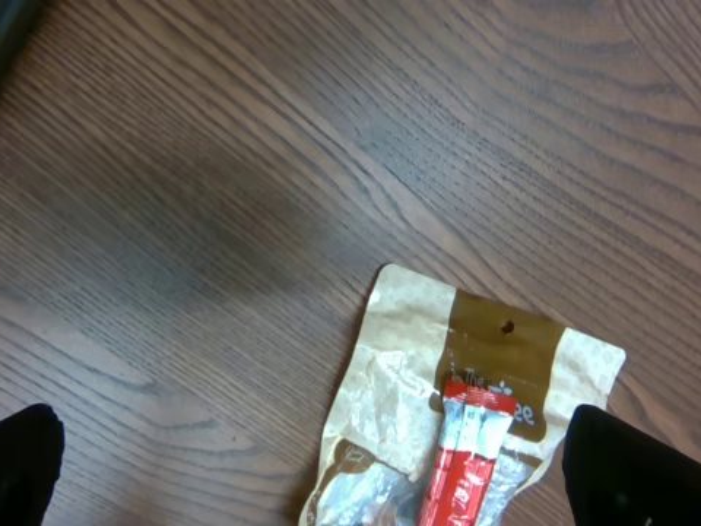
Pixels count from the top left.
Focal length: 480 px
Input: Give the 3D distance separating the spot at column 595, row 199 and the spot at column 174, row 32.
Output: 22.3 cm.
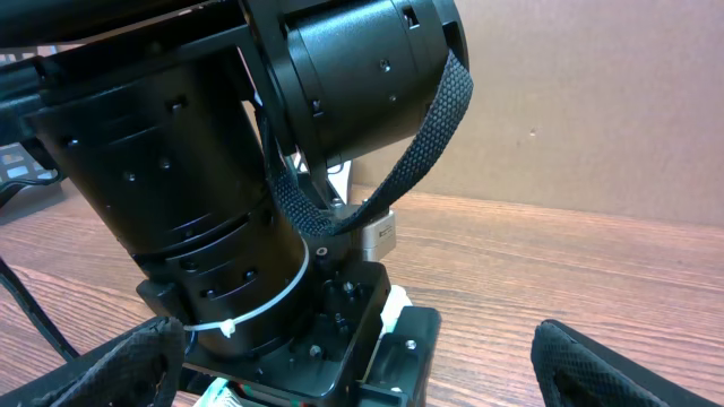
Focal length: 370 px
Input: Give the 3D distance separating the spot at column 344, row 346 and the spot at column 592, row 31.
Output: 52.4 cm.
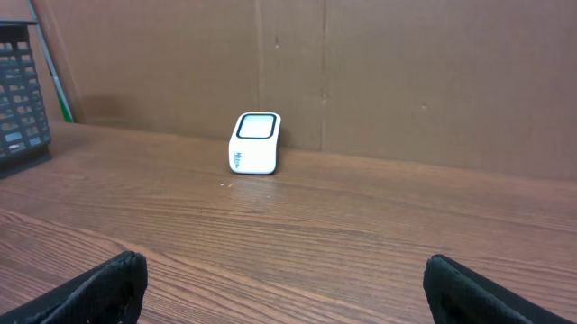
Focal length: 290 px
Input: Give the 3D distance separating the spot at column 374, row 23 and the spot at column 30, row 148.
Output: 72.3 cm.
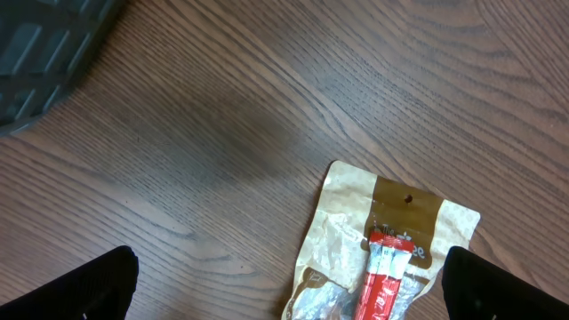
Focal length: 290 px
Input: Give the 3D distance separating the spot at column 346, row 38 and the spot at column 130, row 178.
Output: 20.6 cm.
